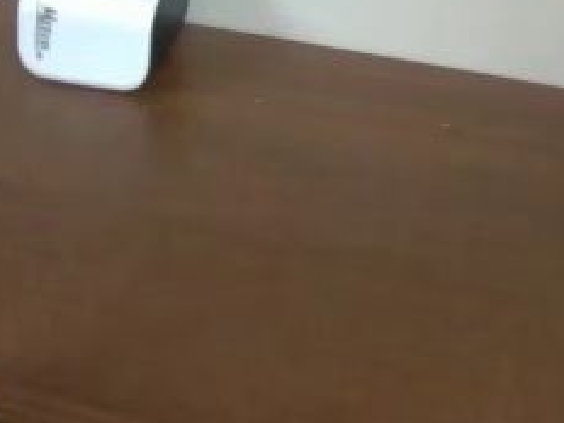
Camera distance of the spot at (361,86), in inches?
22.6 inches.
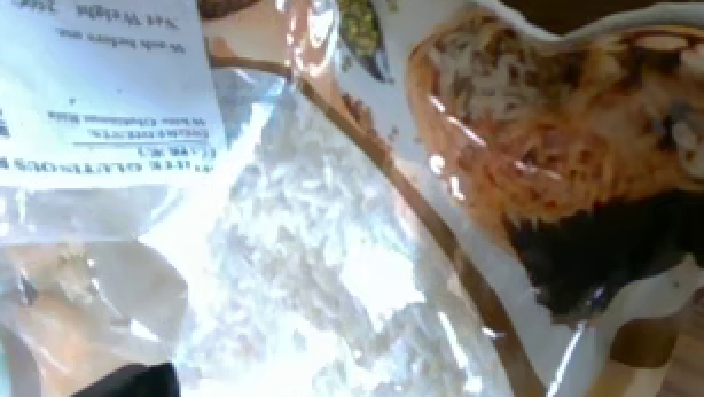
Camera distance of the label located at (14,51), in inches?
4.3 inches.
